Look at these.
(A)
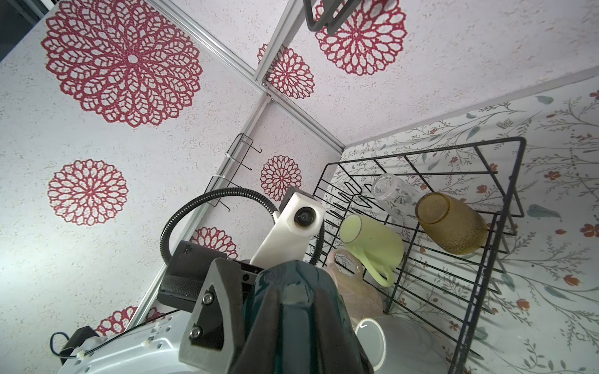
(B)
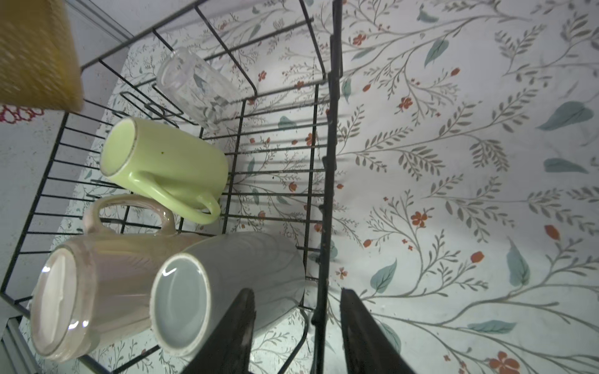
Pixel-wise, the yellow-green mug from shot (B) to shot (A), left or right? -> right
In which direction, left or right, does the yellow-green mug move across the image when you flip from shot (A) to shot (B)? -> left
